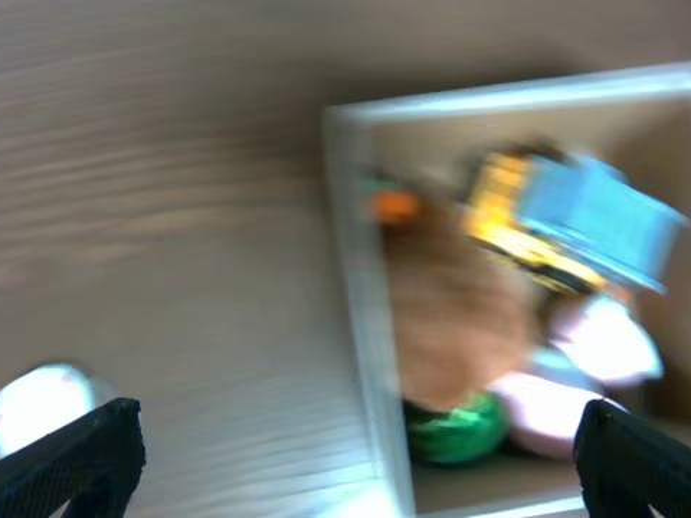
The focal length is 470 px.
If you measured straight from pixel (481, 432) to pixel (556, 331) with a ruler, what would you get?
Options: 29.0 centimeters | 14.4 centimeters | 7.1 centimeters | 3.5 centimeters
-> 7.1 centimeters
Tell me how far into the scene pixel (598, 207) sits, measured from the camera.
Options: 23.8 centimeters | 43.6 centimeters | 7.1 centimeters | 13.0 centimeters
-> 23.8 centimeters
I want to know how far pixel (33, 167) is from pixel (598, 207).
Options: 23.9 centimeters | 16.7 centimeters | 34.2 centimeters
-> 34.2 centimeters
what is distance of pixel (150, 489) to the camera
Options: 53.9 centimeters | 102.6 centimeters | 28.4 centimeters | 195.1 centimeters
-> 28.4 centimeters
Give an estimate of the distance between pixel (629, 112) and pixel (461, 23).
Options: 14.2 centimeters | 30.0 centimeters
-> 14.2 centimeters
